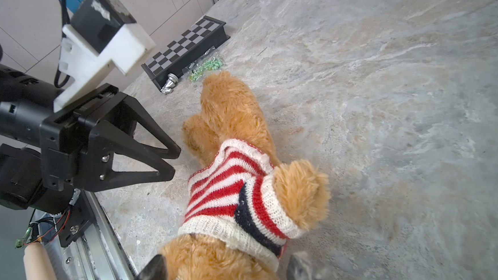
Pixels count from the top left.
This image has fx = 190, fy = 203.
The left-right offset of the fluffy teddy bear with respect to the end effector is 1.2 inches right.
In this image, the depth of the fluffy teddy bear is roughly 5.8 inches.
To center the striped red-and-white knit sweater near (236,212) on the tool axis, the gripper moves 0.5 inches right and 0.8 inches down.
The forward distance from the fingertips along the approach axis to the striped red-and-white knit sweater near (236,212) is 2.3 inches.
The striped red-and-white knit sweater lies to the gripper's right.
